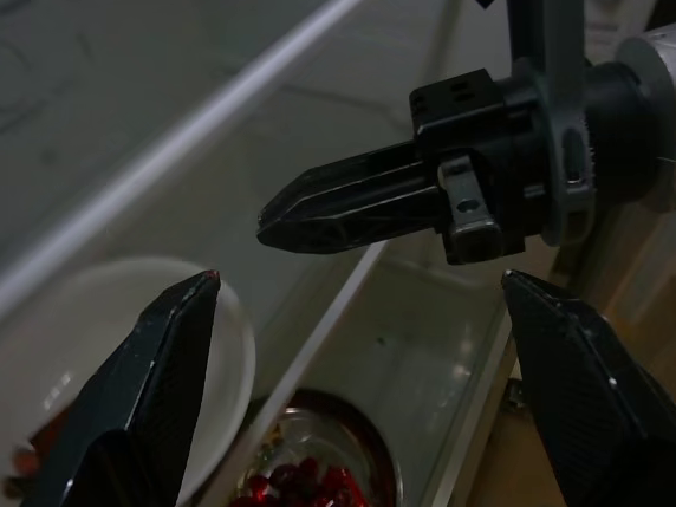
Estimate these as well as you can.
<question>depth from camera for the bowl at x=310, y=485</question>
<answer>44.8 cm</answer>
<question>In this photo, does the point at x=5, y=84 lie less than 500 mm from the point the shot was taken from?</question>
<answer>yes</answer>
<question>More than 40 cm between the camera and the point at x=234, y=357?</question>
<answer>no</answer>
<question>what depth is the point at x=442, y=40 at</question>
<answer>34.9 cm</answer>
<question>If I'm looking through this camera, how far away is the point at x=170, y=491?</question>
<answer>7.6 cm</answer>
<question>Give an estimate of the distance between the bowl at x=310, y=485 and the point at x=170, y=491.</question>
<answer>41.4 cm</answer>
